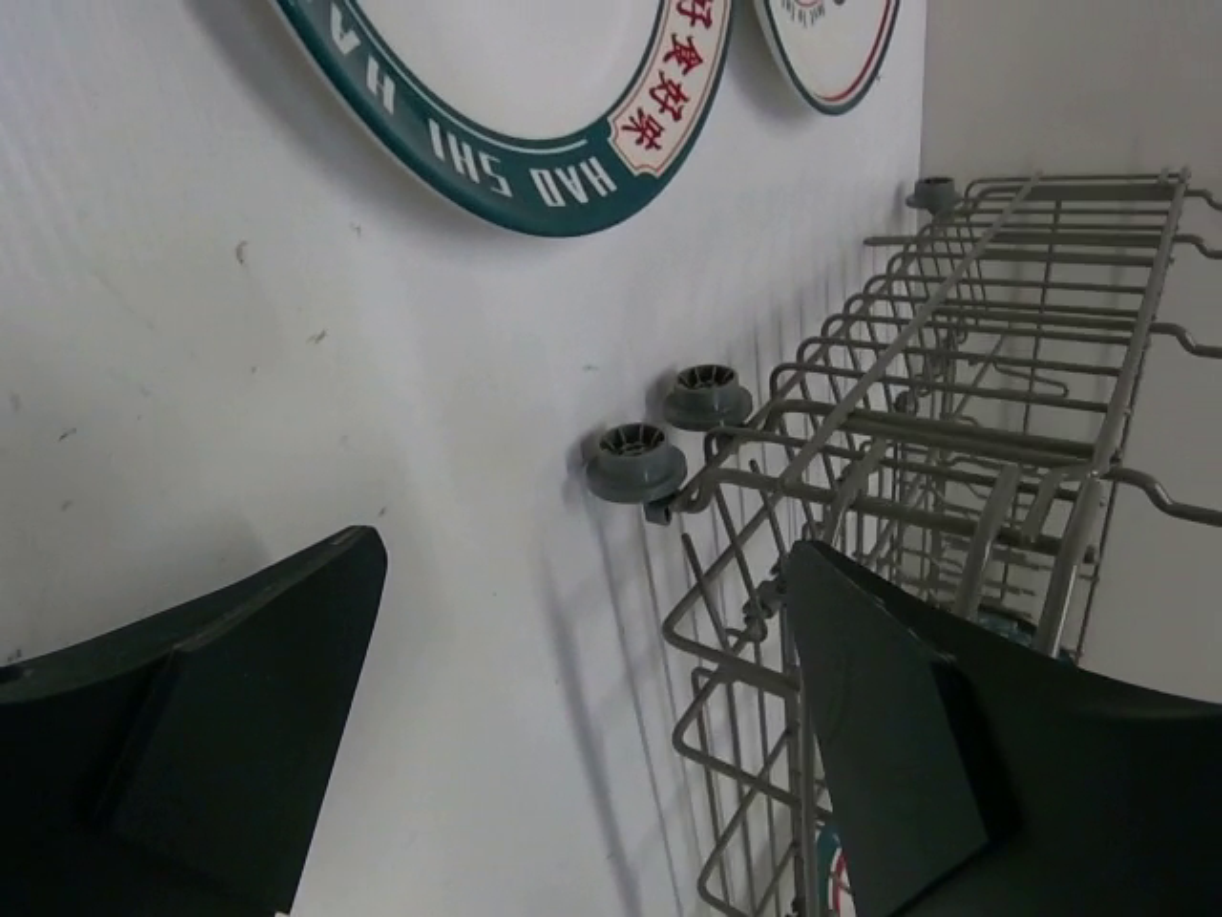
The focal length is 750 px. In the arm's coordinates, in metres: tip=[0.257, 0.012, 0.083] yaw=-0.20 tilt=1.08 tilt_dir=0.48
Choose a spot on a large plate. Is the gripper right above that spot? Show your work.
Large plate: pixel (531, 180)
Where the gripper would land: (331, 477)
Offset right in the picture ≈ 0.061 m
Offset up in the picture ≈ 0.074 m
Picture right, in the arm's axes = (cos(yaw), sin(yaw)) = (cos(-0.20), sin(-0.20)) = (0.980, -0.199)
Picture up, in the arm's axes = (-sin(yaw), cos(yaw)) = (0.199, 0.980)
Move = offset right × picture right + offset up × picture up = 0.061 × (0.980, -0.199) + 0.074 × (0.199, 0.980) = (0.075, 0.060) m
Target = tip + move = (0.257, 0.012) + (0.075, 0.060) = (0.332, 0.072) m
Length of the move = √(0.075² + 0.060²) = 0.096 m
Lined up (within 0.02 m)? 0.096 ≥ 0.02, so no
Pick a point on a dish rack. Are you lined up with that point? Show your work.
Dish rack: pixel (940, 438)
Where the gripper would land: (331, 477)
Offset right in the picture ≈ 0.143 m
Offset up in the picture ≈ -0.003 m
Picture right, in the arm's axes = (cos(yaw), sin(yaw)) = (cos(-0.20), sin(-0.20)) = (0.980, -0.199)
Picture up, in the arm's axes = (-sin(yaw), cos(yaw)) = (0.199, 0.980)
Move = offset right × picture right + offset up × picture up = 0.143 × (0.980, -0.199) + (-0.003) × (0.199, 0.980) = (0.140, -0.031) m
Target = tip + move = (0.257, 0.012) + (0.140, -0.031) = (0.397, -0.019) m
Length of the move = √(0.140² + (-0.031)²) = 0.143 m
Lined up (within 0.02 m)? 0.143 ≥ 0.02, so no
